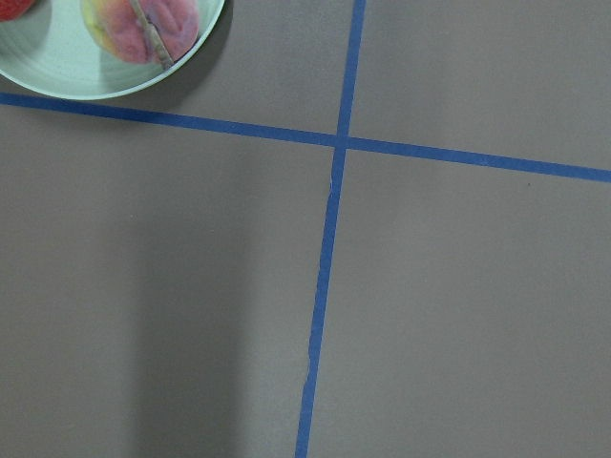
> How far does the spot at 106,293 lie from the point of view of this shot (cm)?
37.6
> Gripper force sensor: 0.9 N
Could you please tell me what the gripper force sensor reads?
The gripper force sensor reads 0.9 N.
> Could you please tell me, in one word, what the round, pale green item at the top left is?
Plate
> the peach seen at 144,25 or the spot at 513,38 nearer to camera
peach seen at 144,25
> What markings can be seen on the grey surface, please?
Crossing blue lines
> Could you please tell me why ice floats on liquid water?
Ice floats because it is less dense than liquid water.
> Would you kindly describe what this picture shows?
A pale green dish holding a pink and yellow fruit-like object and part of something red sits at the top left of a grey surface marked with crossing blue lines.
